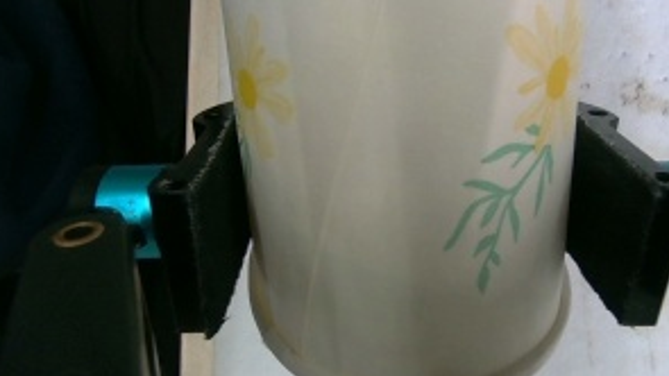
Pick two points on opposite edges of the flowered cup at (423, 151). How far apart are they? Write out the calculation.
True size ~ 5.6 cm
Opposite edges: (241, 151), (572, 151)
Size in the image = 572 - 241 = 331 px
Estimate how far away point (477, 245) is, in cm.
7.8
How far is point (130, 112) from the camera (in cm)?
31.0
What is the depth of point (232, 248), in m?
0.089
